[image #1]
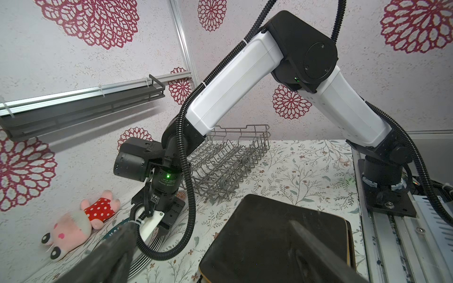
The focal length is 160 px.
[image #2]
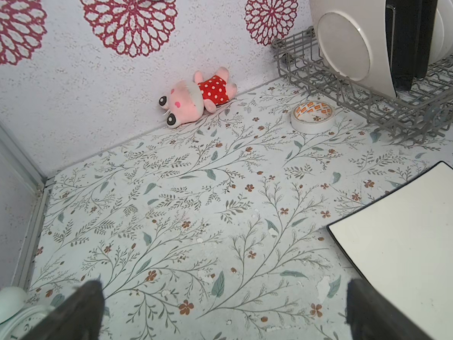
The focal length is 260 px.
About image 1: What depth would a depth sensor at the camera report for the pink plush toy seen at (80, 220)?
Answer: About 50.0 cm.
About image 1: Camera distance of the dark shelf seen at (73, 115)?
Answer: It's about 47.5 cm away.
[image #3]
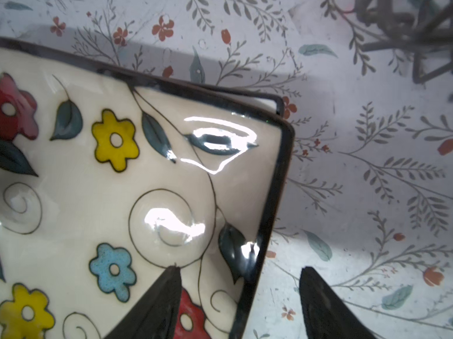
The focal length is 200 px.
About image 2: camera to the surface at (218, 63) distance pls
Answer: 71.7 cm, roughly.
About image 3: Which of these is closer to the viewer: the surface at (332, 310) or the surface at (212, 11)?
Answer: The surface at (332, 310).
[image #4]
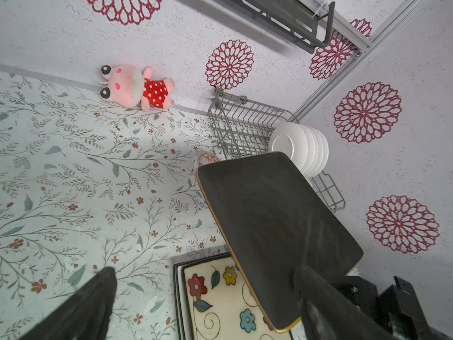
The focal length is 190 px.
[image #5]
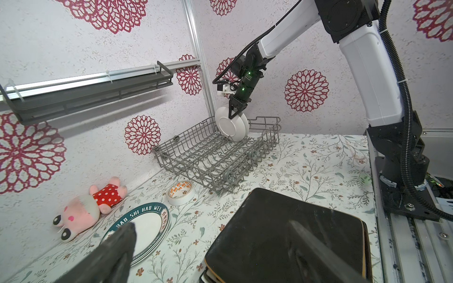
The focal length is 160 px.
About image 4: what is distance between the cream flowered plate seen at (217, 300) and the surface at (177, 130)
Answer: Looks like 44.9 cm.
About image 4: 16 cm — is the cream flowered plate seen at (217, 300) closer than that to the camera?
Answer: no
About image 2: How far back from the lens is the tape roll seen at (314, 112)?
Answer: Roughly 56.2 cm.
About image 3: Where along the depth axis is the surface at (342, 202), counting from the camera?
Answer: Estimated at 13.0 cm.
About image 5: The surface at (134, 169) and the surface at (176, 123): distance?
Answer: About 29.8 cm.
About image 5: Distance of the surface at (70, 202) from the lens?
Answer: Estimated at 50.3 cm.
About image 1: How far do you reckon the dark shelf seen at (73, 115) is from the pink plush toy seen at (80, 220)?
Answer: Around 30.9 cm, point to point.
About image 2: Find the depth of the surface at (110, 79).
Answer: I'd estimate 63.4 cm.
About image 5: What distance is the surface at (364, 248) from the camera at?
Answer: That's 23.5 cm.
